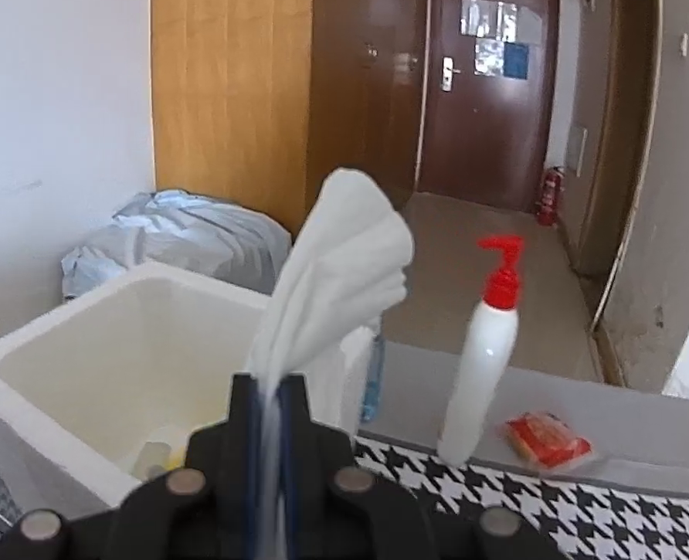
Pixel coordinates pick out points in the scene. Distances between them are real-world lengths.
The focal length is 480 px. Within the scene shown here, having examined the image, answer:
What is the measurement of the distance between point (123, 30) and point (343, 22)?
2.459 ft

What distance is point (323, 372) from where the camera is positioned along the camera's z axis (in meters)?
0.136

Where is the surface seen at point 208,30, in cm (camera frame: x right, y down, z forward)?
(-40.9, -79.6, 130.9)

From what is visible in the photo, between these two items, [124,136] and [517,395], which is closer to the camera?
[517,395]

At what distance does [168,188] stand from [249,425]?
5.466 ft

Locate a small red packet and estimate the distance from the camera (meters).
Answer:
(548, 441), 0.387 meters

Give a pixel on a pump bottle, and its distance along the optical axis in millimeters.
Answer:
(487,360), 342 millimeters

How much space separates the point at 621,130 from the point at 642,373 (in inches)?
58.32

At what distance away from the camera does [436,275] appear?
2.493m

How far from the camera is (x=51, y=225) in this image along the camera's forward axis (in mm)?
1171

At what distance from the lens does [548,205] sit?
338.8 centimetres

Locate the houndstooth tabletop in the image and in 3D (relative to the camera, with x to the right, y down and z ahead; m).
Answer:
(614, 522), at (0.244, 0.208, 0.324)

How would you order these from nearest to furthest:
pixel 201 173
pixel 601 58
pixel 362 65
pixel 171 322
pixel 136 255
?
pixel 171 322, pixel 136 255, pixel 201 173, pixel 362 65, pixel 601 58

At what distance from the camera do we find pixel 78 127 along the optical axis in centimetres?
118.0

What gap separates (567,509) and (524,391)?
0.532ft

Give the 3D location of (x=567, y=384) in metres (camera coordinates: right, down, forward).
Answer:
(0.263, 0.120, 0.499)

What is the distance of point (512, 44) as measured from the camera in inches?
124.90

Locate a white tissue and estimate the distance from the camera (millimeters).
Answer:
(336, 267), 137 millimeters

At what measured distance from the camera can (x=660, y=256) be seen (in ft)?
4.748

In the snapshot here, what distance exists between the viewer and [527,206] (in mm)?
3670

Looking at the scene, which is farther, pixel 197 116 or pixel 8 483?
pixel 197 116
